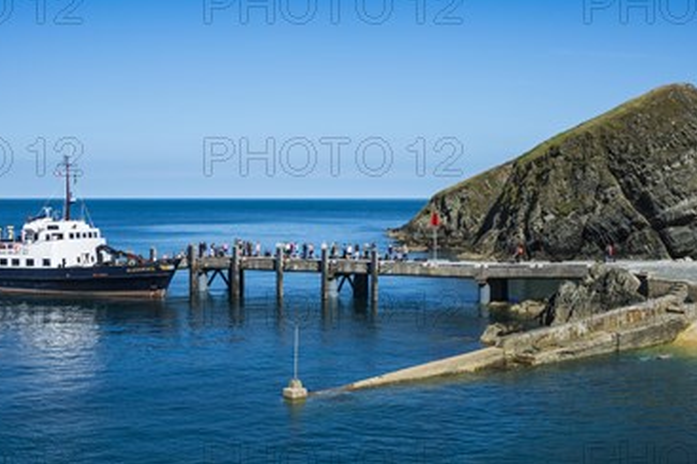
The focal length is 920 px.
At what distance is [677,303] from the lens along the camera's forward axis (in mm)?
54613

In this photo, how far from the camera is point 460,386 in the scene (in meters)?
43.7

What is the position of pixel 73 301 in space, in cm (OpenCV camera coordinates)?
(-2360, 594, 8025)

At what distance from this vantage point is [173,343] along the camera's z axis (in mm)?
59066

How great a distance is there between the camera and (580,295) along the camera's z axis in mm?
57248

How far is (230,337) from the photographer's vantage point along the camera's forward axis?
60442mm

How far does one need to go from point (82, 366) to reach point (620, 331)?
30285mm

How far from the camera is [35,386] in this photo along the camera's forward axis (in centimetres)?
4744

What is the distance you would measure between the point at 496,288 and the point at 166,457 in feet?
139

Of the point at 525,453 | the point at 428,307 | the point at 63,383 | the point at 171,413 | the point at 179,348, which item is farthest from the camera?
the point at 428,307

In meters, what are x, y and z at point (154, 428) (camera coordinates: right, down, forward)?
(-7.97, 8.11, 38.55)

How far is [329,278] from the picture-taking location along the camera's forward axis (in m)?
75.2

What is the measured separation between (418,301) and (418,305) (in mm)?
2627

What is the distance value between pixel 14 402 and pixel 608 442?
27.2 metres

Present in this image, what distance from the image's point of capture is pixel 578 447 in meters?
34.1

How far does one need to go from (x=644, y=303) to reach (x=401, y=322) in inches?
721

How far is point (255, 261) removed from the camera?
78.4 metres

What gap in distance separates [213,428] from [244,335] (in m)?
23.0

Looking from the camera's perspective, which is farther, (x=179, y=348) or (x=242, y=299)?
(x=242, y=299)

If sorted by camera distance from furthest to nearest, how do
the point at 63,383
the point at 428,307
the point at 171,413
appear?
the point at 428,307 > the point at 63,383 > the point at 171,413

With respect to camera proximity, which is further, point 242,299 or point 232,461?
point 242,299

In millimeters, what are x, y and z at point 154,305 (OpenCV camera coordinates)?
(-16051, 6067, 77351)
